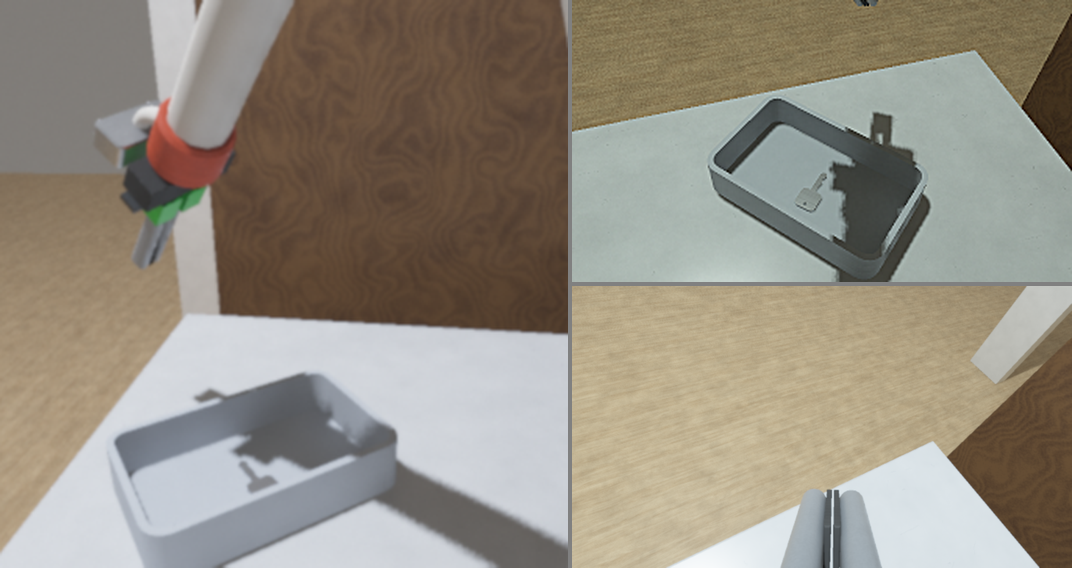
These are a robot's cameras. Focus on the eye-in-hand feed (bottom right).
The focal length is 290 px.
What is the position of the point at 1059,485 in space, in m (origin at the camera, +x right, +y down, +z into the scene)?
(0.360, 0.088, 0.432)

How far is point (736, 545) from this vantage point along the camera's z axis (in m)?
0.267

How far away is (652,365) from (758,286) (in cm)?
88.9

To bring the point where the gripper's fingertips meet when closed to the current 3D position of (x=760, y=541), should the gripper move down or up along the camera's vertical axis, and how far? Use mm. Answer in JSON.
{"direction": "down", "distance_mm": 74}

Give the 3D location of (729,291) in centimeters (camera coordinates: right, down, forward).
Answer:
(-56.5, -82.8, 174.6)

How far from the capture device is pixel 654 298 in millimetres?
1587

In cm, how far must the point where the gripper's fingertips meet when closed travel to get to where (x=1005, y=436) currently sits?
47.5

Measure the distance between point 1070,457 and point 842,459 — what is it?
832 mm

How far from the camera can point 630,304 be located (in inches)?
60.00

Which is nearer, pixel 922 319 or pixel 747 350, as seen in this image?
pixel 747 350

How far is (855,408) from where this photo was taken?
4.483ft

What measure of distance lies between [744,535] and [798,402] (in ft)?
3.539

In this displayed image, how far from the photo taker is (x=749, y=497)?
1.031 meters

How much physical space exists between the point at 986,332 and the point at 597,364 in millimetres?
2277

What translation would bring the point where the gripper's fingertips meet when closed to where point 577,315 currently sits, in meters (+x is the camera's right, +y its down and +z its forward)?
(-1.212, -0.584, 1.290)

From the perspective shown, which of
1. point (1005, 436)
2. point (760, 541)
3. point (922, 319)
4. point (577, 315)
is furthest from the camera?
point (922, 319)

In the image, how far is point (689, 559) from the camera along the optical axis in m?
0.254

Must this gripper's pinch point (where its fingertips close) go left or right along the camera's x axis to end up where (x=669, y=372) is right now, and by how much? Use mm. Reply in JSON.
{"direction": "left", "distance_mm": 699}

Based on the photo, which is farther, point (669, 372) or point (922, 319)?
point (922, 319)

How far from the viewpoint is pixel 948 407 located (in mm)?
1482

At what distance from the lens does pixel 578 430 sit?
1068 millimetres

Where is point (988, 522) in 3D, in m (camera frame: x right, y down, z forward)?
(0.189, 0.109, 0.325)

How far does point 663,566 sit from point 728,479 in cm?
32.8

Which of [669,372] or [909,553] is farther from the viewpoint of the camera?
[669,372]

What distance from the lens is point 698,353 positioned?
1.400m

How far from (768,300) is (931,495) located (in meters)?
1.733

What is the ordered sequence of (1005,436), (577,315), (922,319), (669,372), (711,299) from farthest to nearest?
(922,319)
(711,299)
(577,315)
(669,372)
(1005,436)
